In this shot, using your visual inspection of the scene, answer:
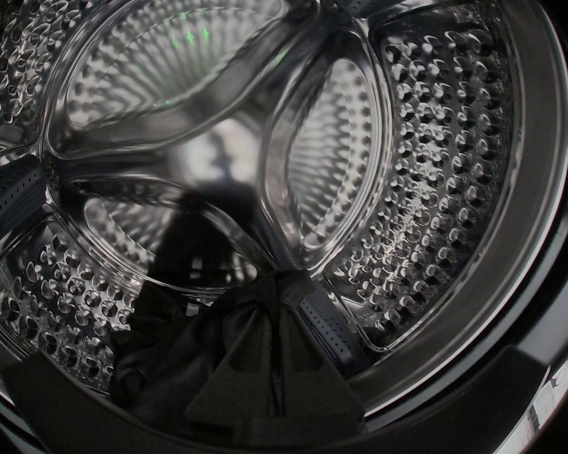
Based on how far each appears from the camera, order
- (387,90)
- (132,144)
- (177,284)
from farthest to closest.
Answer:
1. (177,284)
2. (387,90)
3. (132,144)

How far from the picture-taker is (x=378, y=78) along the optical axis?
0.568ft

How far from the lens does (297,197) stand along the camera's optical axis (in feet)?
0.753

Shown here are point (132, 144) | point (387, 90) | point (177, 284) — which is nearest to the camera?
point (132, 144)

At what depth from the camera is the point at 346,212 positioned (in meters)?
0.301

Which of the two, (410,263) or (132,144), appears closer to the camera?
(132,144)

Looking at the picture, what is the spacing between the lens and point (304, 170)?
8.35 inches

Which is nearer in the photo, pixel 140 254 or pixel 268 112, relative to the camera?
pixel 268 112

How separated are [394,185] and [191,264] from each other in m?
0.349

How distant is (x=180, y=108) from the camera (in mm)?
116

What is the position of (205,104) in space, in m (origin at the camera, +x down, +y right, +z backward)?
(-0.108, -0.068, -0.120)

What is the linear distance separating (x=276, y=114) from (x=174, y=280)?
301mm

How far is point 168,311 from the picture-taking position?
21.2cm

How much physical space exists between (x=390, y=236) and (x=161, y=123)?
0.320m

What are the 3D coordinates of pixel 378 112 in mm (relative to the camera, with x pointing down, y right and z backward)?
(-170, 146, -210)

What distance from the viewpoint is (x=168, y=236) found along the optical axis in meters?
0.206

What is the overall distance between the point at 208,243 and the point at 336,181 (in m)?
0.211

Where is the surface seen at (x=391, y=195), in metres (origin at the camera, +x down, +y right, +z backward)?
(-0.048, 0.171, -0.247)

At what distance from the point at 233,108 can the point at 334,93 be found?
0.447 feet

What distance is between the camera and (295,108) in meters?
0.152

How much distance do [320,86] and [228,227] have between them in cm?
20.2

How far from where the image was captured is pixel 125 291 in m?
0.193

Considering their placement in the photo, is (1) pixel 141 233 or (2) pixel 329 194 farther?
(2) pixel 329 194
